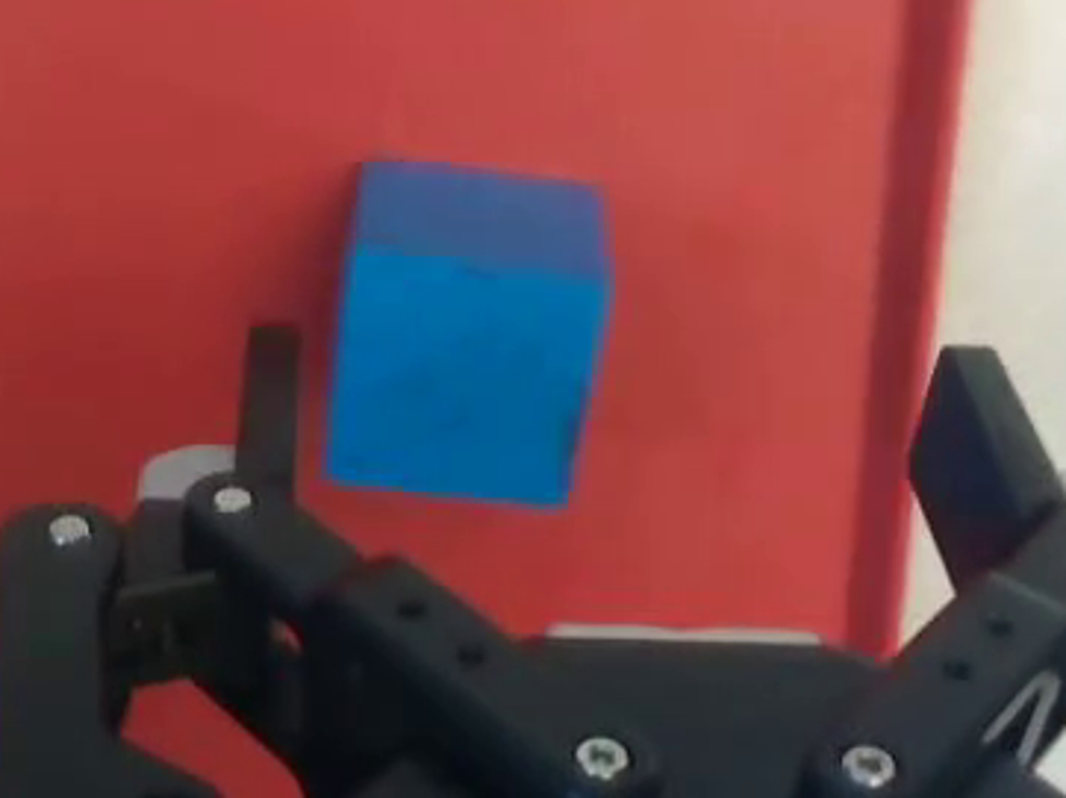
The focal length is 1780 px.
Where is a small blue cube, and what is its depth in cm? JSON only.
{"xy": [478, 275], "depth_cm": 30.3}
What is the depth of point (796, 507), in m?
0.407
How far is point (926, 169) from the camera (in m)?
0.357
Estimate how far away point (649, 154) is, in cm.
36.3
